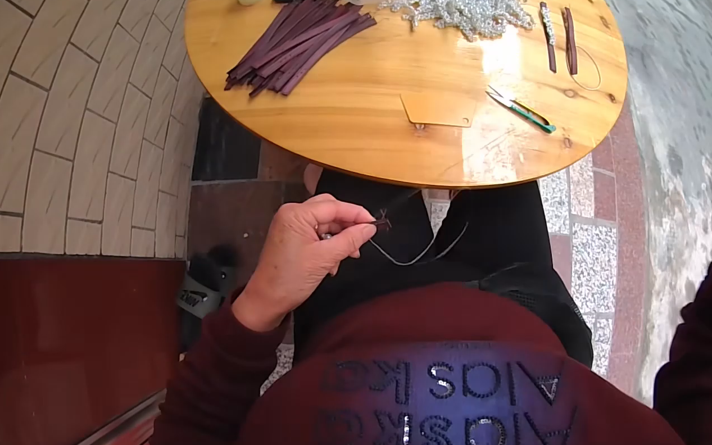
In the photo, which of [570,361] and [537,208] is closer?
[570,361]

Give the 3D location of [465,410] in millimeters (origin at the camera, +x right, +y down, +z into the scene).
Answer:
(69, 115, 183)

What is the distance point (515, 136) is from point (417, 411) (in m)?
0.364

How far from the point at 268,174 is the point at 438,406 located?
843 millimetres

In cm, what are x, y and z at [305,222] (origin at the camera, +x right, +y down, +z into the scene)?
(-3.9, 0.0, 26.7)

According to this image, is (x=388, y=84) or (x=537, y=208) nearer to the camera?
(x=388, y=84)

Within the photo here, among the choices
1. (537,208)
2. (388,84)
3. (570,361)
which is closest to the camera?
(570,361)

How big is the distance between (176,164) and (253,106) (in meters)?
0.573

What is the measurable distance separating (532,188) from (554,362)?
368 mm

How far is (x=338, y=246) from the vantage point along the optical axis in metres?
0.274

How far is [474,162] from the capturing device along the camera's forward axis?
0.401 m

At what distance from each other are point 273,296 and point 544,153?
378mm

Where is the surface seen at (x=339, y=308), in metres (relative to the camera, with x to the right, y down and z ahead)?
(-0.018, 0.089, 0.350)

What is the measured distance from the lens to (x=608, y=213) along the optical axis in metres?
0.924

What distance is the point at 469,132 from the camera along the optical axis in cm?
40.8

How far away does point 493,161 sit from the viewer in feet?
1.318

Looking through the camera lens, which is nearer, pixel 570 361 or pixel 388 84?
pixel 570 361

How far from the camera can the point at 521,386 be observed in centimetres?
18.3

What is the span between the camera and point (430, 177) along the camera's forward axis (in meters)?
0.403

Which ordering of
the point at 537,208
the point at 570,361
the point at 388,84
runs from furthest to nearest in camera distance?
the point at 537,208
the point at 388,84
the point at 570,361

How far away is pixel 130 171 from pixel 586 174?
1.268 m

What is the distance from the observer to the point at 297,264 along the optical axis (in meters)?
0.258

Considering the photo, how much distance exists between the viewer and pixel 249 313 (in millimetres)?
253
